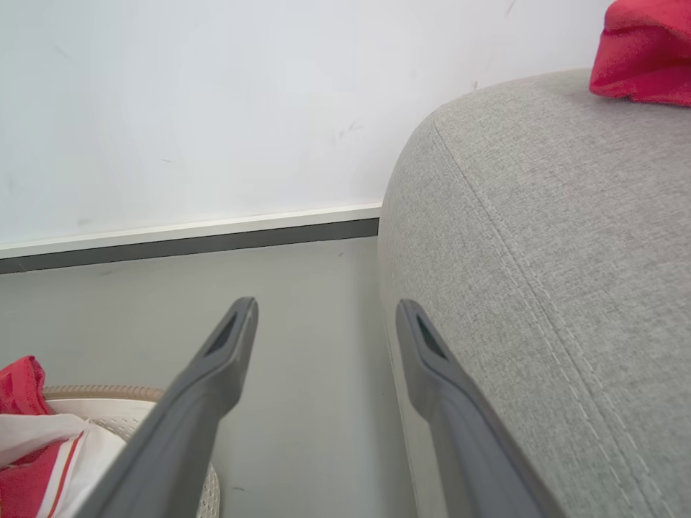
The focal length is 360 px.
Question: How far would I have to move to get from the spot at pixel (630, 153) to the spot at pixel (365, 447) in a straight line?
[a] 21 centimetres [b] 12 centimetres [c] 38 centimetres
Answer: [c] 38 centimetres

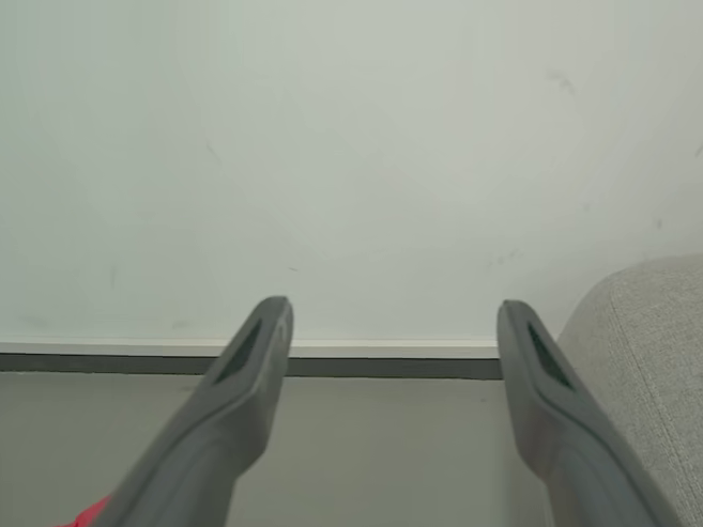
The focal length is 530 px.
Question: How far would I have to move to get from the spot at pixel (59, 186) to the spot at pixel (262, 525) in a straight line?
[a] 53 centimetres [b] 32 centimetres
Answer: [a] 53 centimetres

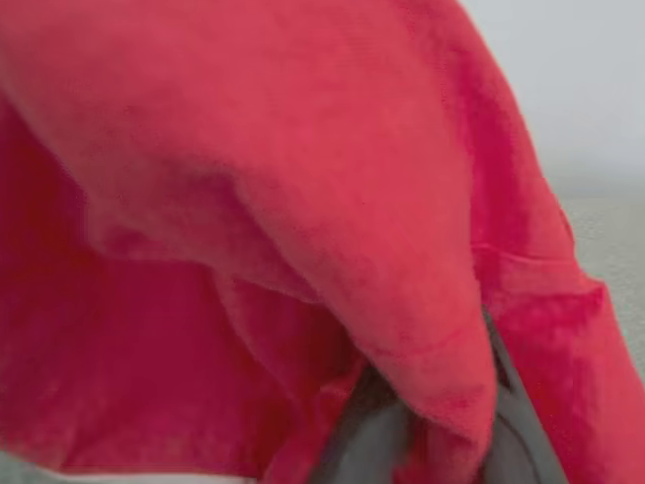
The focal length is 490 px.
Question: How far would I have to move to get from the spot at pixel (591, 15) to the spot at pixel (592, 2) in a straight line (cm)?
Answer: 1 centimetre

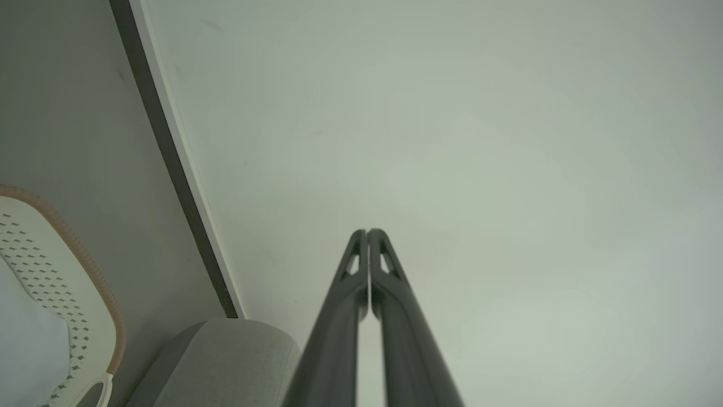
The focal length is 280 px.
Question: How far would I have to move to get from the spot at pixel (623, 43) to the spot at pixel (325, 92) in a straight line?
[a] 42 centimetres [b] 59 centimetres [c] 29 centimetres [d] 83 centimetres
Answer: [b] 59 centimetres

